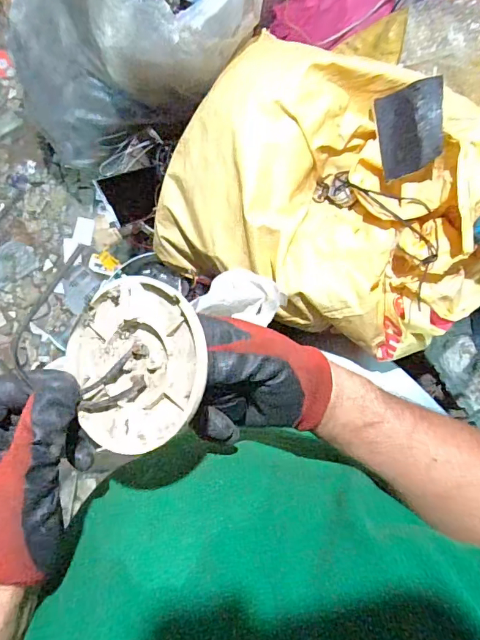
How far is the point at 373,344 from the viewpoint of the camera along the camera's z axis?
28.87 inches

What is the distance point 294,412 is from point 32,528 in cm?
19.5

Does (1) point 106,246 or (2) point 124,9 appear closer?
(2) point 124,9

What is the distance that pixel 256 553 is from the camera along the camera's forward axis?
24.8cm

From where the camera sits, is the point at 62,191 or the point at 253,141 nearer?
the point at 253,141

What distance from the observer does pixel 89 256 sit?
1.354 meters

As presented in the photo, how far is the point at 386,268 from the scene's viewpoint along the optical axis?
735 millimetres

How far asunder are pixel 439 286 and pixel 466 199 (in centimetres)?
13.2

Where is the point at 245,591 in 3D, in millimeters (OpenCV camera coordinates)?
(3, 144, 229)

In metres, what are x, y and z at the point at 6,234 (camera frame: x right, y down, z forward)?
(-0.724, -0.265, 1.339)

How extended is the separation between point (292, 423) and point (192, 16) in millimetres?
719

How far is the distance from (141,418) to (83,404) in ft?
0.140

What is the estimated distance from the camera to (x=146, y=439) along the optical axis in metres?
0.261

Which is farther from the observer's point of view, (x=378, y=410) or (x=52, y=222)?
(x=52, y=222)

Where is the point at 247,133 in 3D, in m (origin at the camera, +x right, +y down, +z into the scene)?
(0.012, -0.293, 0.679)

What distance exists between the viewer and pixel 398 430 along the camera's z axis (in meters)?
0.345

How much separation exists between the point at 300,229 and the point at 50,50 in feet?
2.159

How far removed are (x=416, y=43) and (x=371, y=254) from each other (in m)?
0.388

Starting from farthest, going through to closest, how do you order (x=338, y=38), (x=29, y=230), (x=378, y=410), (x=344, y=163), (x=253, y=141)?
1. (x=29, y=230)
2. (x=338, y=38)
3. (x=344, y=163)
4. (x=253, y=141)
5. (x=378, y=410)

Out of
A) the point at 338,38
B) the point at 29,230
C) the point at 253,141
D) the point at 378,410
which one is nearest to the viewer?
the point at 378,410

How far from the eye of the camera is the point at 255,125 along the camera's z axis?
0.669 metres

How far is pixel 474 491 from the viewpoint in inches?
12.99

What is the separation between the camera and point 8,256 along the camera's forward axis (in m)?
1.327
